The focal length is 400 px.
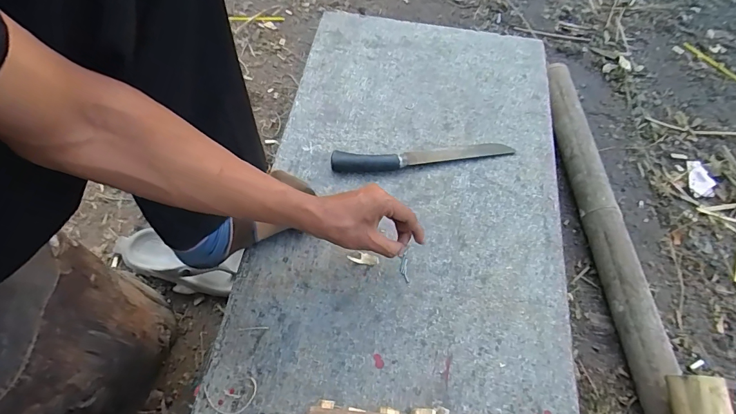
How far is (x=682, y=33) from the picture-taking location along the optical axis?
1250 mm

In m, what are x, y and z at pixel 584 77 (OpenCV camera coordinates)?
(0.618, -0.370, 1.133)

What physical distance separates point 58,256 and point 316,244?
1.001 feet

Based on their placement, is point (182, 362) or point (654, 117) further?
point (654, 117)

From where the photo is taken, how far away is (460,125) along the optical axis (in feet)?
2.241

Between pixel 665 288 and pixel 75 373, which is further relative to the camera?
pixel 665 288

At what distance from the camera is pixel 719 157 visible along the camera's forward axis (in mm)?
1015

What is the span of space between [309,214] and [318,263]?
0.505 ft

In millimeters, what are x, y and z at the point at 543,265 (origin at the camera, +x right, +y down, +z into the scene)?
(249, 83, 564)

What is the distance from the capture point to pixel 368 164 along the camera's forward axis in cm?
62.4

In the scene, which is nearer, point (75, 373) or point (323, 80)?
point (75, 373)

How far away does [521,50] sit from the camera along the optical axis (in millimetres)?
772

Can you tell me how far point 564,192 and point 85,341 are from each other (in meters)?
0.970

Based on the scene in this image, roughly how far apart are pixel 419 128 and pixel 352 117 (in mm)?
116

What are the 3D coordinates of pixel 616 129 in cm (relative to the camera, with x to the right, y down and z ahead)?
(66.0, -20.5, 105.7)

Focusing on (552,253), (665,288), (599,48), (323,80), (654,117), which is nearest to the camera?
(552,253)

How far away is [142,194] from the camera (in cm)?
34.2

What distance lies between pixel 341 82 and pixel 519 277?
446 millimetres

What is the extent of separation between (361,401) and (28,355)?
1.191ft

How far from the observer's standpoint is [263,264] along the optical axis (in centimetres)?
54.7

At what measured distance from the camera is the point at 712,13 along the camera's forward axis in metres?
1.287

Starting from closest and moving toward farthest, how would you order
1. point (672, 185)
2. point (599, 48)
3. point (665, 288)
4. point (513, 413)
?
1. point (513, 413)
2. point (665, 288)
3. point (672, 185)
4. point (599, 48)

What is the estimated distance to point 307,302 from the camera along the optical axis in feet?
1.725
